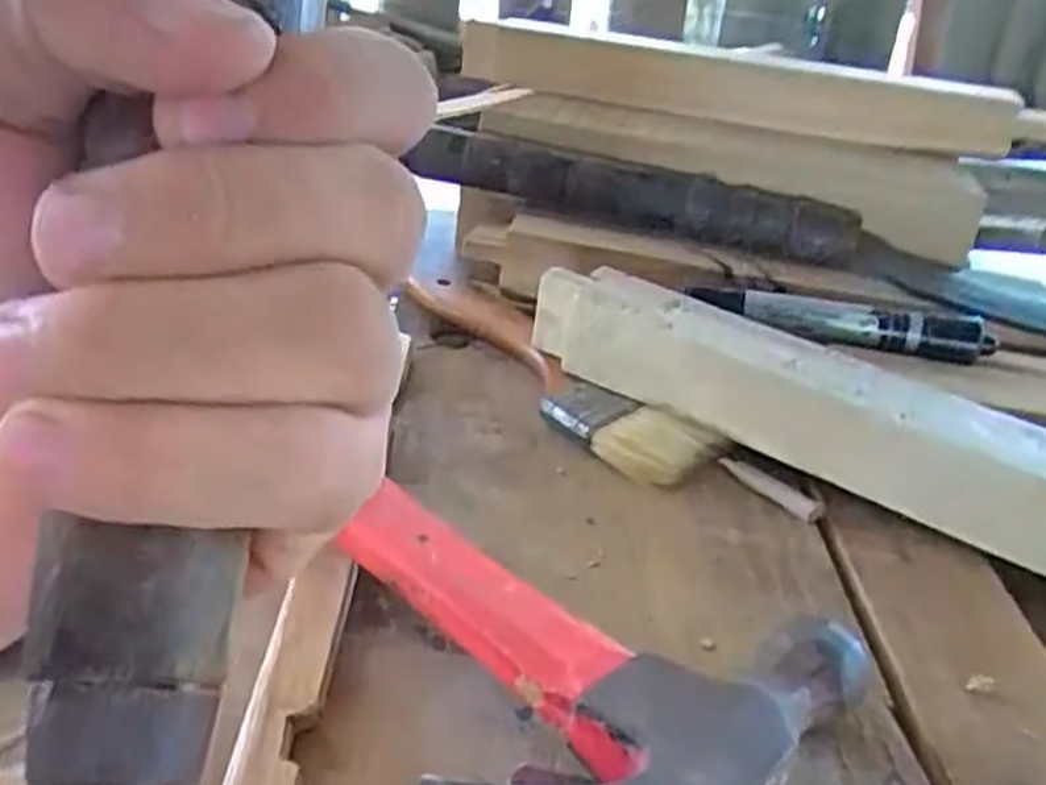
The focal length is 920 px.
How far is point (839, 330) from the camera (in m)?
0.40
